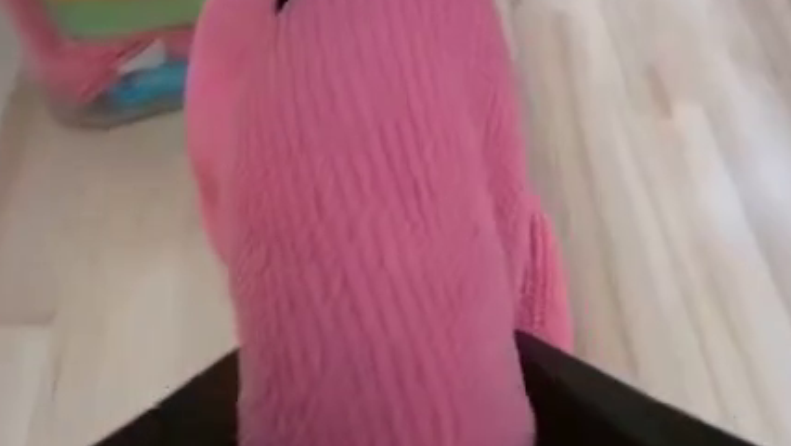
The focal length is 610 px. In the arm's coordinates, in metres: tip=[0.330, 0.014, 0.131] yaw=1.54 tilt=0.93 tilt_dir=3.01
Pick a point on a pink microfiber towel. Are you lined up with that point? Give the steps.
Pink microfiber towel: at (377, 227)
Going straight down, the gripper lands at: (400, 354)
Gap right in the image ≈ -0.012 m
Gap up in the image ≈ -0.003 m
Image right, in the arm's axes = (cos(yaw), sin(yaw)) = (cos(1.54), sin(1.54)) = (0.031, 1.000)
Image up, in the arm's axes = (-sin(yaw), cos(yaw)) = (-1.000, 0.031)
Move = gap right × image right + gap up × image up = -0.012 × (0.031, 1.000) + (-0.003) × (-1.000, 0.031) = (0.003, -0.012) m
Target = tip + move = (0.330, 0.014) + (0.003, -0.012) = (0.333, 0.002) m
Distance to move = √(0.003² + (-0.012)²) = 0.012 m
Lined up (within 0.02 m)? 0.012 < 0.02, so yes
